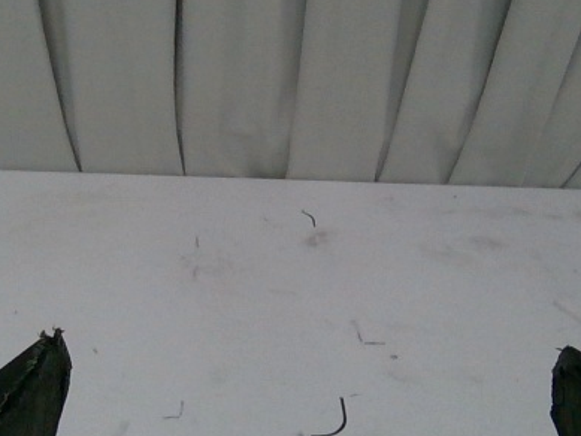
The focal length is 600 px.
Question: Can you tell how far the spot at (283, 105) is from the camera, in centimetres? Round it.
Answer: The spot at (283, 105) is at a depth of 65 cm.

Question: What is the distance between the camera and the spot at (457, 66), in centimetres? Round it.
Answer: The spot at (457, 66) lies at roughly 63 cm from the camera.

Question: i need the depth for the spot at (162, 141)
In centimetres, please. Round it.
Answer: Seen from the camera, the spot at (162, 141) lies at a depth of 67 cm.

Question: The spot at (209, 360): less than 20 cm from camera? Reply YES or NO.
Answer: NO

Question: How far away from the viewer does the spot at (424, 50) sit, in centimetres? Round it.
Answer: The spot at (424, 50) is at a depth of 61 cm.

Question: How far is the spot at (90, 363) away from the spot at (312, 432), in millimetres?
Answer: The estimated distance from the spot at (312, 432) to the spot at (90, 363) is 173 mm.

